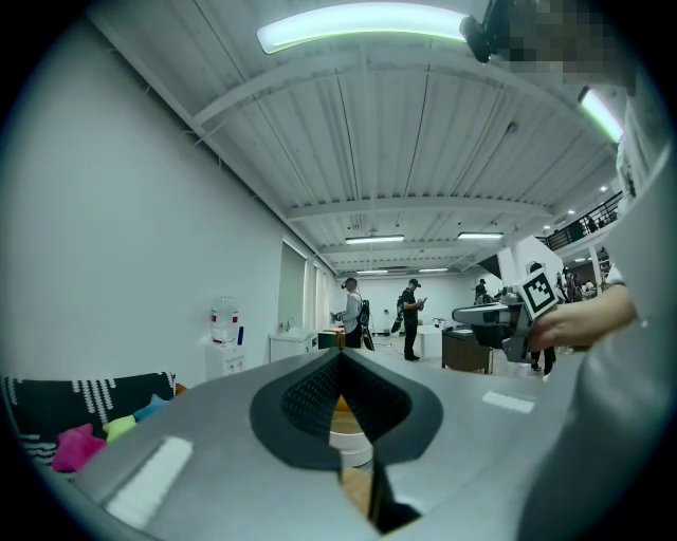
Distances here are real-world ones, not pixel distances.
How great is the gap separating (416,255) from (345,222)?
2.660 meters

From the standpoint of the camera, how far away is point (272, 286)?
2.430 meters

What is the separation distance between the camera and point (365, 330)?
2565mm

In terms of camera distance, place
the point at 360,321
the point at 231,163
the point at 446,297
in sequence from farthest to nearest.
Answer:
1. the point at 446,297
2. the point at 360,321
3. the point at 231,163

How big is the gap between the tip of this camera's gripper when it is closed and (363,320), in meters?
2.559

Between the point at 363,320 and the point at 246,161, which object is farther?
the point at 363,320

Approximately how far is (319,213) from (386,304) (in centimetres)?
374.2

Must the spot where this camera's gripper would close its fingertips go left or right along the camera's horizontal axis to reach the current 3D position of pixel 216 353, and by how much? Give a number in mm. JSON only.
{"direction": "left", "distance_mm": 1104}

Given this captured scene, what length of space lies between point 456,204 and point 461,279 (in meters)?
3.580

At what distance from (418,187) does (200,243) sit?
2.804 m

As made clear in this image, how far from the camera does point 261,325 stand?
207.6cm

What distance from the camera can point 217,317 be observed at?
4.021ft

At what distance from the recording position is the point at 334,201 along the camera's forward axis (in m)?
2.482

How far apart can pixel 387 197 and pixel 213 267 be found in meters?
2.533

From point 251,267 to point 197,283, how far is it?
0.808m

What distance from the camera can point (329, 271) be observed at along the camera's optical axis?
5.533 meters

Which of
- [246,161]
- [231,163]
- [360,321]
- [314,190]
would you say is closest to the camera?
[231,163]

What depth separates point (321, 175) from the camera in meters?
1.939

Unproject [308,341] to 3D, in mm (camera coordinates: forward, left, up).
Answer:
(2520, 521, -1187)

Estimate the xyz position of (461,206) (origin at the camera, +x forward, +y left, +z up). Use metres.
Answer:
(2.083, -1.948, 1.034)

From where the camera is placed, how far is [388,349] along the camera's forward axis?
411.8cm

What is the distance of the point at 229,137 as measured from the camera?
1.198 meters

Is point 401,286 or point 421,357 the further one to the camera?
point 401,286

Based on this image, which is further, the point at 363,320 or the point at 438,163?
the point at 363,320

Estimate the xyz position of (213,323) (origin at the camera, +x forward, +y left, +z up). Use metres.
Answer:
(1.230, 1.184, -0.496)

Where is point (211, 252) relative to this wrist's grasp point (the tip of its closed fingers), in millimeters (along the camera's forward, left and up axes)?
(1242, 1302, 247)

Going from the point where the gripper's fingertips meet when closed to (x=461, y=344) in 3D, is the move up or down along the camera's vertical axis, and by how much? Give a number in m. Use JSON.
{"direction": "down", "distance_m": 1.059}
